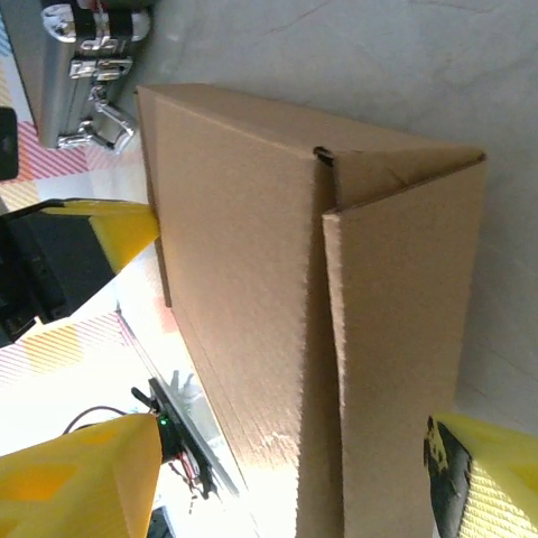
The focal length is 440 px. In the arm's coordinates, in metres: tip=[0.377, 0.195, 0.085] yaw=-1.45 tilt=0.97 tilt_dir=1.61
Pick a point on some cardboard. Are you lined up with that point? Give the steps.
Cardboard: pixel (319, 232)
Spot straight below the gripper: (386, 388)
Offset right in the picture: about -0.008 m
Offset up in the picture: about 0.039 m
Picture right, in the arm's axes = (cos(yaw), sin(yaw)) = (cos(-1.45), sin(-1.45)) = (0.121, -0.993)
Picture up, in the arm's axes = (-sin(yaw), cos(yaw)) = (0.993, 0.121)
Move = offset right * picture right + offset up * picture up = -0.008 * (0.121, -0.993) + 0.039 * (0.993, 0.121) = (0.038, 0.013) m
Target = tip + move = (0.377, 0.195) + (0.038, 0.013) = (0.415, 0.208) m
Distance to move = sqrt(0.038^2 + 0.013^2) = 0.040 m
Lined up (within 0.02 m)? 0.040 >= 0.02, so no
